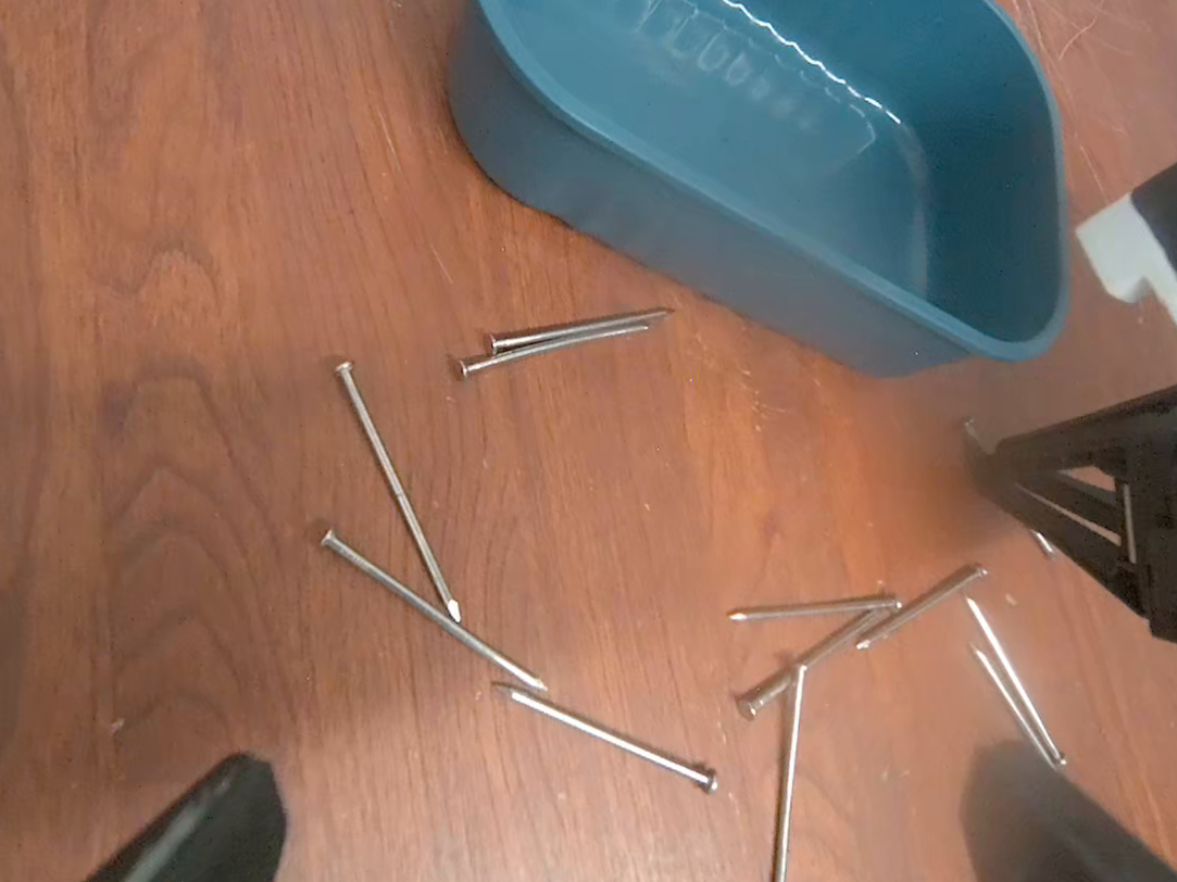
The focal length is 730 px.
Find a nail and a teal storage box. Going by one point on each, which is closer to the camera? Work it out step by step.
Nail: at (434, 570), depth ≈ 20.6 cm
Teal storage box: at (738, 82), depth ≈ 31.9 cm
Comparison: 20.6 < 31.9
Closer to the camera: nail
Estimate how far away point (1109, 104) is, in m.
0.494
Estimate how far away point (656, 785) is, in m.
0.221
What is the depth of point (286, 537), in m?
0.192
